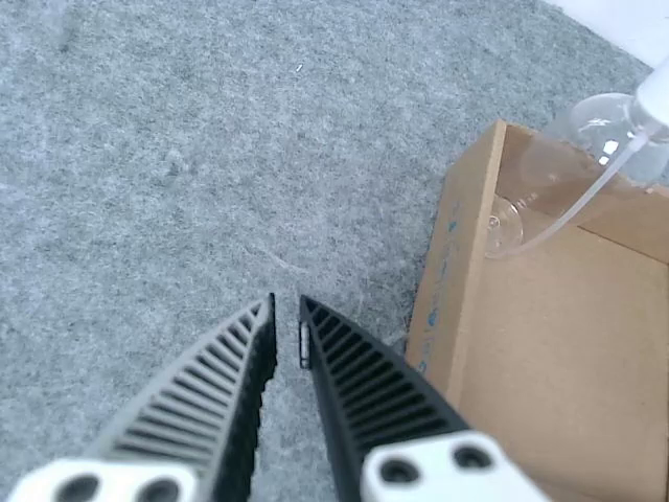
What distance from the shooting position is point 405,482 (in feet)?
0.247

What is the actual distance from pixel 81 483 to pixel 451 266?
16.5cm

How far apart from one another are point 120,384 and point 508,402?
0.180 meters

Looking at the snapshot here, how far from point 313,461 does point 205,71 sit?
0.210m

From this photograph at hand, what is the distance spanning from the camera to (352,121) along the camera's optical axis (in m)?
0.275

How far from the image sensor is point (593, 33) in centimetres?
36.4

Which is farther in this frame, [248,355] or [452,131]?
[452,131]

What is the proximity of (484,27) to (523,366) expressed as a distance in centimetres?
23.7

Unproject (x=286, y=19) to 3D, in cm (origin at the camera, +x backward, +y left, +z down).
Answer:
(-29.3, 2.9, -14.6)

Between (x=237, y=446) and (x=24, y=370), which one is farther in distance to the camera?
(x=24, y=370)

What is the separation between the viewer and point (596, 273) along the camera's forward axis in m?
0.266

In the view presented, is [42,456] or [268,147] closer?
[42,456]

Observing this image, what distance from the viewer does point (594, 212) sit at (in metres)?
0.232

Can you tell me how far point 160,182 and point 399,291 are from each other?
0.132 metres

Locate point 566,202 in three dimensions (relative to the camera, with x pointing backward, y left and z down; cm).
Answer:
(-23.2, -11.4, -2.6)

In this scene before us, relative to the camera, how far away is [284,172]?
0.828ft

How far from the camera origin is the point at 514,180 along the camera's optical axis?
24.8cm

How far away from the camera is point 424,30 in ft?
1.053

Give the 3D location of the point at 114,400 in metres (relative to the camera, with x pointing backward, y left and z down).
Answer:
(-0.196, 0.091, 0.060)

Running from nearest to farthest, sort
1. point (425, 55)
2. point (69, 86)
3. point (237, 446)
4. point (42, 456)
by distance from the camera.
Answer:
point (237, 446)
point (42, 456)
point (69, 86)
point (425, 55)

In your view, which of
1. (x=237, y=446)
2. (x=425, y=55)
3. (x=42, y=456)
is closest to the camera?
(x=237, y=446)

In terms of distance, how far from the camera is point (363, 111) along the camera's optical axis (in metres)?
0.280

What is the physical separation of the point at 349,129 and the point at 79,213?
148 millimetres
